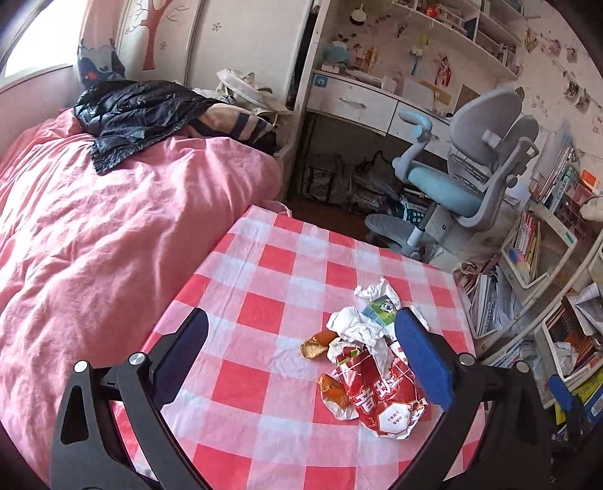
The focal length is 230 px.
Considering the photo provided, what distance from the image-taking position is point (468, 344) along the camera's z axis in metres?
0.311

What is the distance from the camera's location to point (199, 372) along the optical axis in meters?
0.212

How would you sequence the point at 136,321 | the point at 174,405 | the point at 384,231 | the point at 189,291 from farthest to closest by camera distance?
1. the point at 384,231
2. the point at 189,291
3. the point at 136,321
4. the point at 174,405

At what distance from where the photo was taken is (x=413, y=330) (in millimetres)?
90

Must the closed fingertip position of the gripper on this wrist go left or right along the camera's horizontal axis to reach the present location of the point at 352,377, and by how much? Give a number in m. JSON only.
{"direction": "right", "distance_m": 0.056}

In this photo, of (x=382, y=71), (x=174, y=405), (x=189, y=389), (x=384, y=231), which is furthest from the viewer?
(x=382, y=71)

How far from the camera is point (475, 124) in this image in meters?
0.475

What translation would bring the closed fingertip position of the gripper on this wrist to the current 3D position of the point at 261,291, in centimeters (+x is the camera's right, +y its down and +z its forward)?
(-5.4, 3.2, 19.5)

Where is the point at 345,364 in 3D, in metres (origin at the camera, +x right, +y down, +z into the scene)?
(0.049, 0.129, 0.226)

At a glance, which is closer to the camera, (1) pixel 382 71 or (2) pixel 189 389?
(2) pixel 189 389

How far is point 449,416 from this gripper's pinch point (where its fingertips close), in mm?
100

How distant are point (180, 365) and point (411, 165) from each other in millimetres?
849

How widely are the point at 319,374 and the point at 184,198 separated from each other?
1.129 ft

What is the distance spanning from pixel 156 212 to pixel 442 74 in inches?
69.31

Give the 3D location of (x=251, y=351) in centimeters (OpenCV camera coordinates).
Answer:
(-5.7, 12.7, 25.1)

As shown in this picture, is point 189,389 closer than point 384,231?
Yes

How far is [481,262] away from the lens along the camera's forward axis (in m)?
0.809

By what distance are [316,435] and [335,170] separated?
4.556ft

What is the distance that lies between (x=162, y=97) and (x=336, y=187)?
109.4 cm

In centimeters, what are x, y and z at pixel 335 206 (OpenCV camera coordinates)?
(22.7, -24.9, 147.1)

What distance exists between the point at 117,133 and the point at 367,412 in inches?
32.59

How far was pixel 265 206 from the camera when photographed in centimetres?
56.6

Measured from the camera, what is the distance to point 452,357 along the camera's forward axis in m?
0.066

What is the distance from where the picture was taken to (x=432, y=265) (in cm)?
95.1

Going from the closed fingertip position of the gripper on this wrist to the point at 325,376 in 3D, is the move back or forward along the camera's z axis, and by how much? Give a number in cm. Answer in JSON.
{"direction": "forward", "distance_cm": 9.6}

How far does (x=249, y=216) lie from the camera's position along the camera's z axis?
446mm
